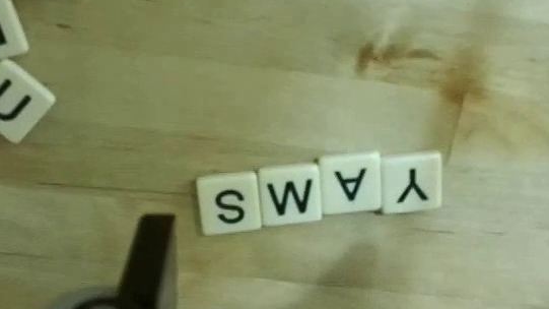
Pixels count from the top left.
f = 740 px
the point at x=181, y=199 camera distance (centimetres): 22.9
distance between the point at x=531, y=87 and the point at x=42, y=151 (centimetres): 14.7
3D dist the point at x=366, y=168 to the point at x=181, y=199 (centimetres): 5.8
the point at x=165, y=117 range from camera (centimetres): 21.9
